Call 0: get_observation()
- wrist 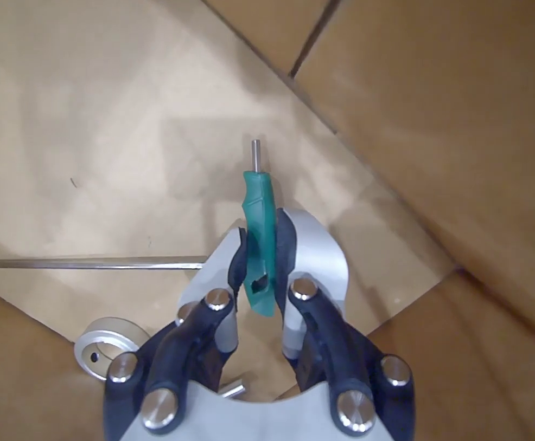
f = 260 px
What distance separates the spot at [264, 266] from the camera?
About 12.7 cm from the camera.
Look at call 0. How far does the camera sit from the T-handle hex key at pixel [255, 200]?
The camera is 11.9 cm from the T-handle hex key at pixel [255, 200].
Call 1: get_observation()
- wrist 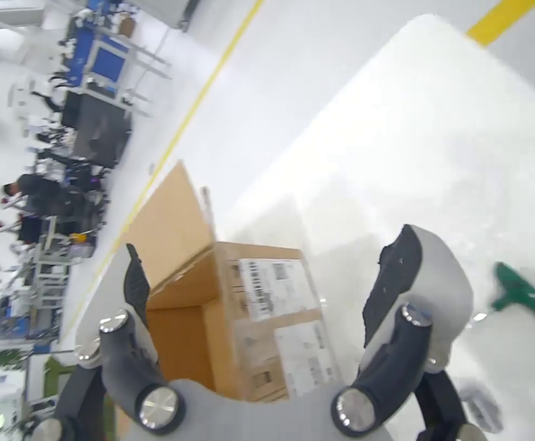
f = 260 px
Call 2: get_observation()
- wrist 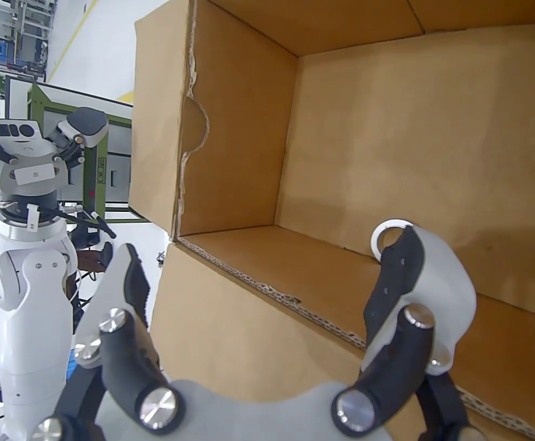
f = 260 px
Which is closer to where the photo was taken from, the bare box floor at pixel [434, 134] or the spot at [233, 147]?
The bare box floor at pixel [434, 134] is the nearer one.
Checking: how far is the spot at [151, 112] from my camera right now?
About 27.6 cm from the camera.
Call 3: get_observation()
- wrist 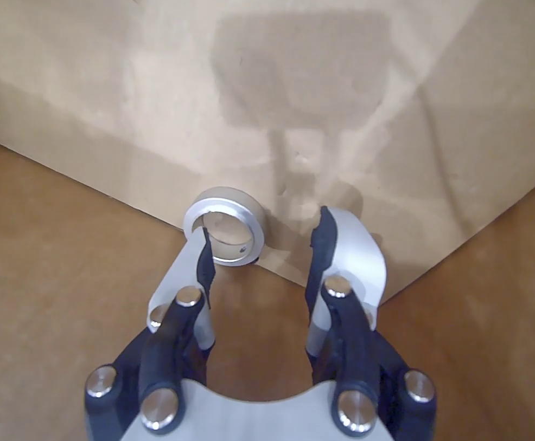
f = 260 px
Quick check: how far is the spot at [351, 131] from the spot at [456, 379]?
It's about 12.5 cm.
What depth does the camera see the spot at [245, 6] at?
Approximately 9.7 cm.
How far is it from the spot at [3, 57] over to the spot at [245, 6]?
Close to 12.6 cm.
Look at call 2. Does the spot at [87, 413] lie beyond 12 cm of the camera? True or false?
false
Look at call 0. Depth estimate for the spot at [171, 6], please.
About 10.7 cm.
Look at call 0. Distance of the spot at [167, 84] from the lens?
11.8 cm.
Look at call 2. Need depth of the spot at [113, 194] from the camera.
It's roughly 170.7 cm from the lens.
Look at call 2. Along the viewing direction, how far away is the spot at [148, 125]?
Roughly 28.3 cm.
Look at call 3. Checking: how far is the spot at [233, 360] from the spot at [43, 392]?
About 7.6 cm apart.
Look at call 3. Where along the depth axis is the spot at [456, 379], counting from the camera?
Around 11.1 cm.
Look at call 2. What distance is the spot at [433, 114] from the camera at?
About 23.3 cm.
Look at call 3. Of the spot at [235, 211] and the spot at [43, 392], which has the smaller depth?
The spot at [43, 392] is closer to the camera.
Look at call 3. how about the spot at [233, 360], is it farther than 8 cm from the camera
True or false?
true
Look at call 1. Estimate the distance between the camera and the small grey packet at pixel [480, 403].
Its depth is about 21.5 cm.
